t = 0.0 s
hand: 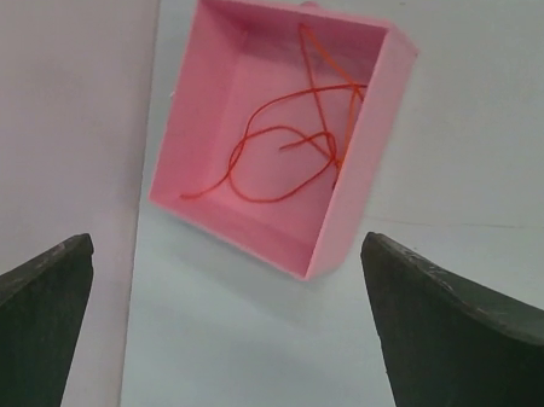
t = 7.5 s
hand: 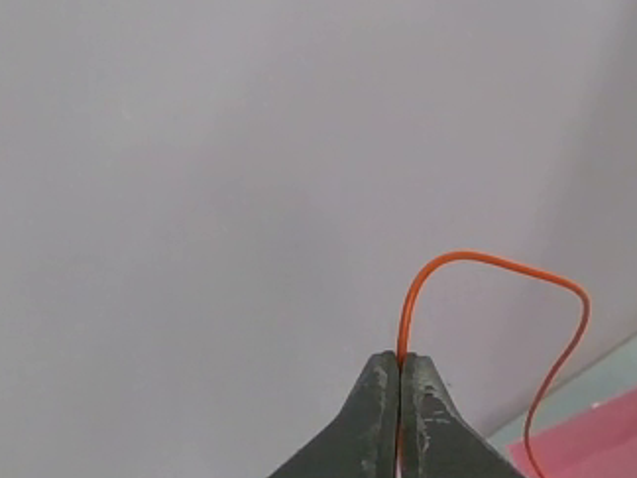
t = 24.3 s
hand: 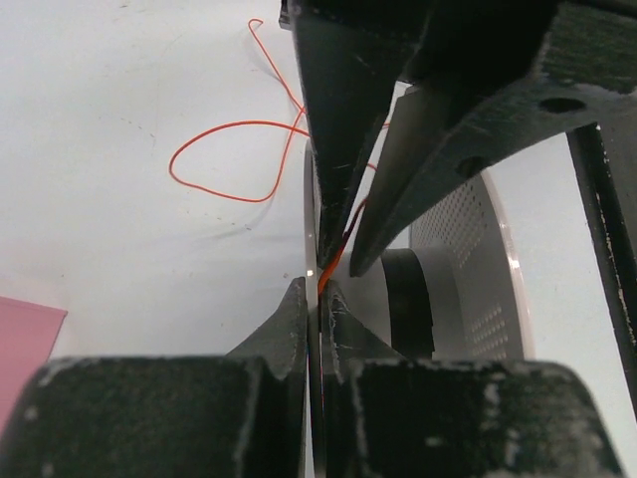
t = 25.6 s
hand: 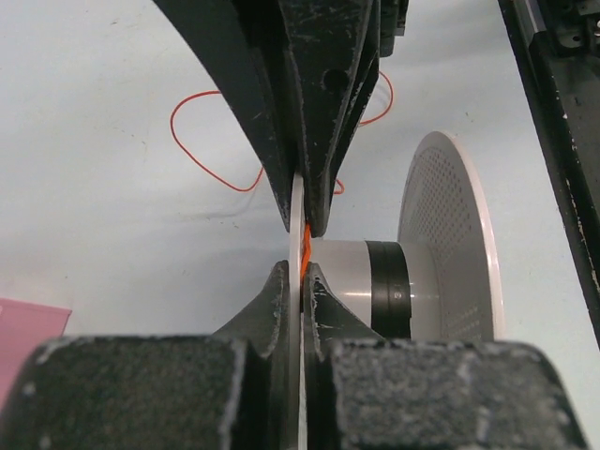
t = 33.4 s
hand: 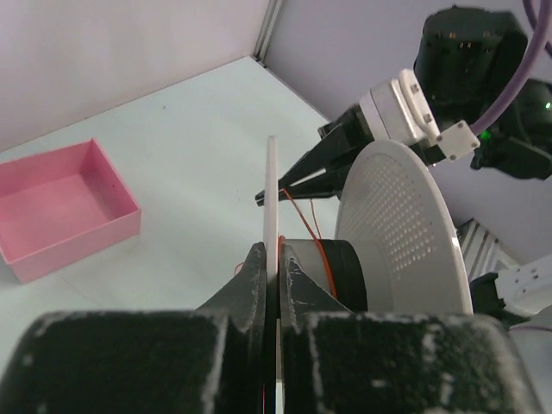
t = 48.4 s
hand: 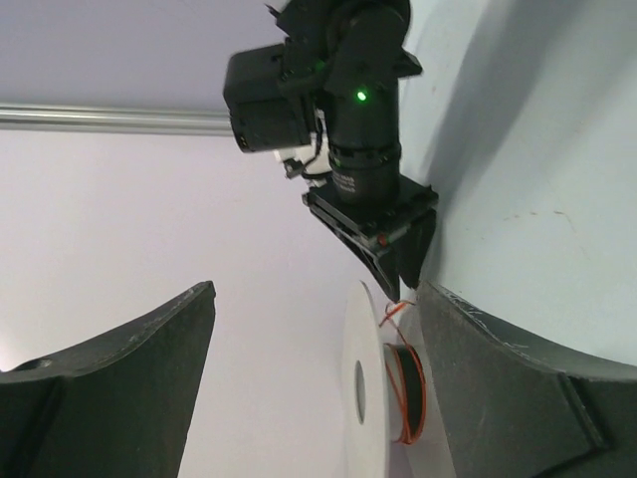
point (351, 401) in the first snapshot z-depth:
37.8 cm
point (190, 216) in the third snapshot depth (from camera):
36.6 cm
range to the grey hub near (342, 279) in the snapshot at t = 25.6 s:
18.3 cm
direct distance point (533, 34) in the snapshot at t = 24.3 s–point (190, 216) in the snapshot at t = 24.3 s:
34.2 cm
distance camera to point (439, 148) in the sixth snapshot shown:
33.5 cm
